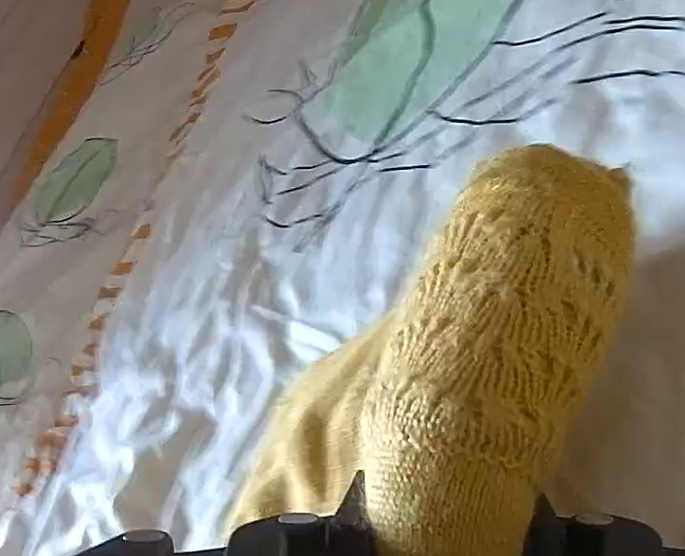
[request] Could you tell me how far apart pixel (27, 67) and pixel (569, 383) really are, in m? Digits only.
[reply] 1.316
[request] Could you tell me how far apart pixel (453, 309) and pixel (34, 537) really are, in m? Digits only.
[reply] 0.534
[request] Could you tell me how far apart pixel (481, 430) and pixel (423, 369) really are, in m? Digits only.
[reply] 0.015
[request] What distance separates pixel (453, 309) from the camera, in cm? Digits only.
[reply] 11.9
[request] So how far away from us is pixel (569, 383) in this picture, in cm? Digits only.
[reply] 11.3
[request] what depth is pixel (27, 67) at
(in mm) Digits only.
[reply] 1190
